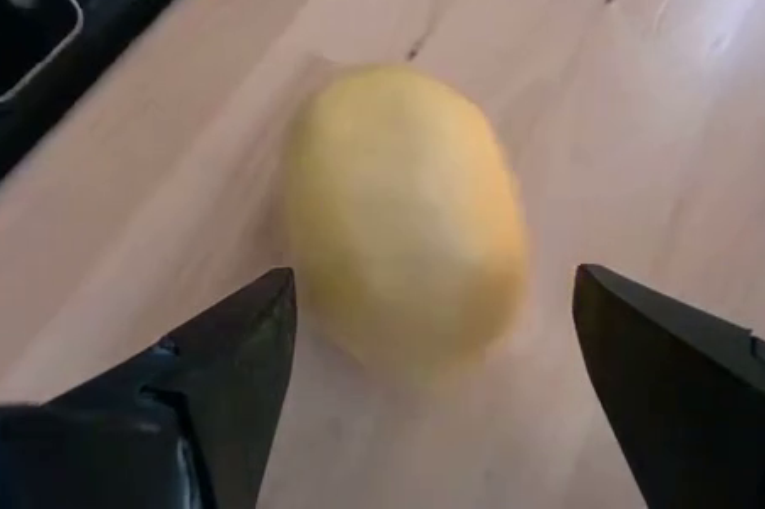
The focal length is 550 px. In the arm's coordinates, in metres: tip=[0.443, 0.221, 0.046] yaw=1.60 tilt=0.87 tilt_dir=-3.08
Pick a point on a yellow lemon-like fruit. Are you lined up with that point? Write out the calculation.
Yellow lemon-like fruit: at (442, 306)
Where the gripper would land if it went straight down: (432, 298)
Error right in the picture ≈ 0.001 m
Error up in the picture ≈ -0.004 m
Picture right, in the arm's axes = (cos(yaw), sin(yaw)) = (cos(1.60), sin(1.60)) = (-0.029, 1.000)
Picture up, in the arm's axes = (-sin(yaw), cos(yaw)) = (-1.000, -0.029)
Move = error right × picture right + error up × picture up = 0.001 × (-0.029, 1.000) + (-0.004) × (-1.000, -0.029) = (0.004, 0.001) m
New position = tip + move = (0.443, 0.221) + (0.004, 0.001) = (0.447, 0.222) m
Distance to move = √(0.004² + 0.001²) = 0.004 m
Lined up (within 0.02 m)? 0.004 < 0.02, so yes
